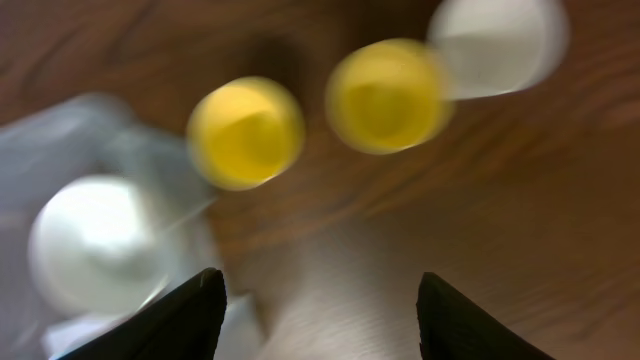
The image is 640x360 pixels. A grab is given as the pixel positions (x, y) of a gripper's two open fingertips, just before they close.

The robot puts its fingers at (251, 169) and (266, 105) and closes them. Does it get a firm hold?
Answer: No

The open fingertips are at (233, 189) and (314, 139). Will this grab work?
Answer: Yes

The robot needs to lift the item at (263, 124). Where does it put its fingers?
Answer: [[247, 189], [270, 84]]

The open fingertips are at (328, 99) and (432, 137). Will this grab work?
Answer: Yes

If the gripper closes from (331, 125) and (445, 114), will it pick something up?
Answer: Yes

